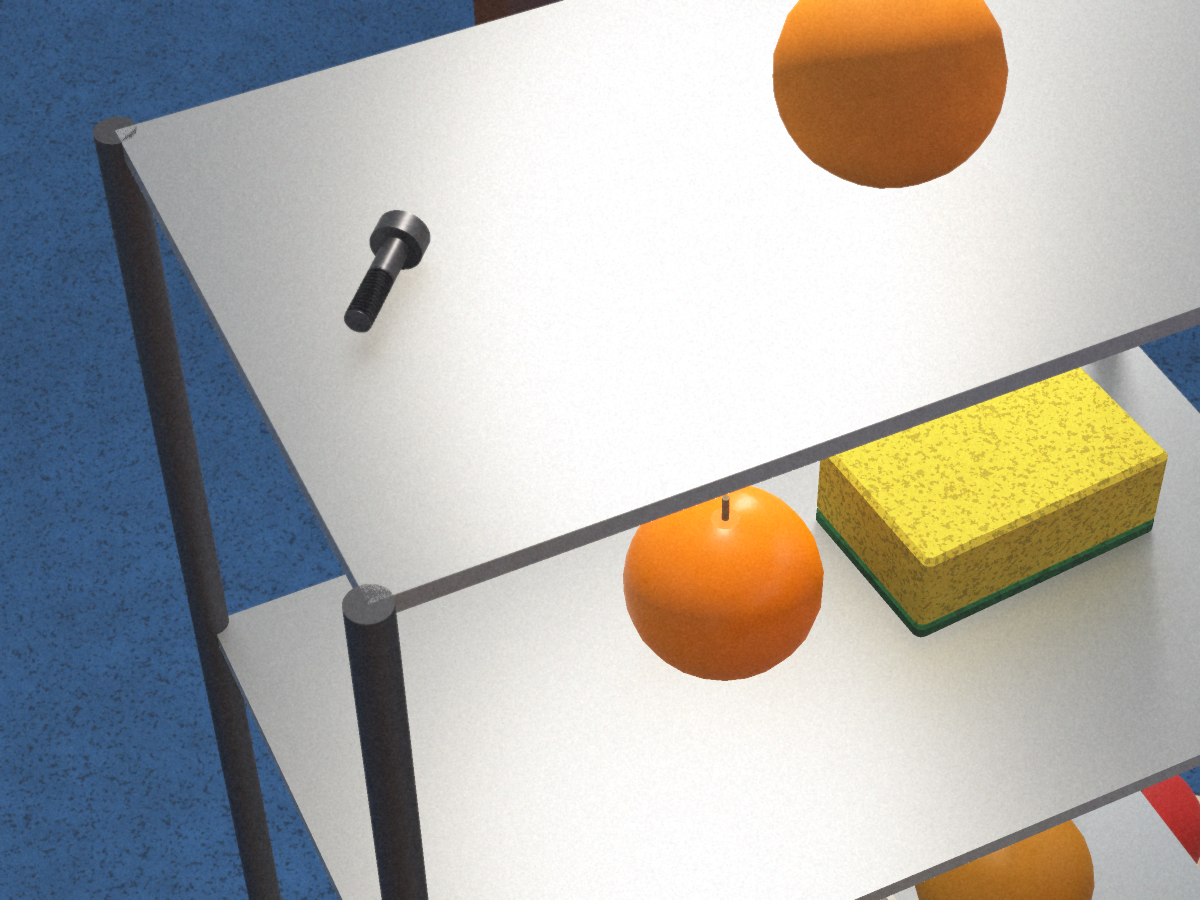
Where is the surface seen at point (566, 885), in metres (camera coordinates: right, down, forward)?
(-0.011, 0.141, 0.807)

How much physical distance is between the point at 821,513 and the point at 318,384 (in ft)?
0.998

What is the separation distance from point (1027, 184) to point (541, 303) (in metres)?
0.145

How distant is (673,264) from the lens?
2.238 ft

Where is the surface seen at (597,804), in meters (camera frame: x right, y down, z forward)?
(-0.001, 0.118, 0.829)

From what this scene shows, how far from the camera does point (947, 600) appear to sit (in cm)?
86.7

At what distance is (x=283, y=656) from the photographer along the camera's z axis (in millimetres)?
875

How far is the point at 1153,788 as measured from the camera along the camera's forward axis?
1.297 m

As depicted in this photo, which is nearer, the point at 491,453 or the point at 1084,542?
the point at 491,453

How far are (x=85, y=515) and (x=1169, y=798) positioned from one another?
66.65 inches

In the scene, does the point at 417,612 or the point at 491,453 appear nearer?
the point at 491,453

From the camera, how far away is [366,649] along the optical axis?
60.1cm

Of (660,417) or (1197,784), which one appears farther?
(1197,784)

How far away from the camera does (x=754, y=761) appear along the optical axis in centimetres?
84.0

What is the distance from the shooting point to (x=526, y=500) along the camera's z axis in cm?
62.2

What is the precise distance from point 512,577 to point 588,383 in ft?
0.846

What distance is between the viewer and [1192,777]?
2479 mm

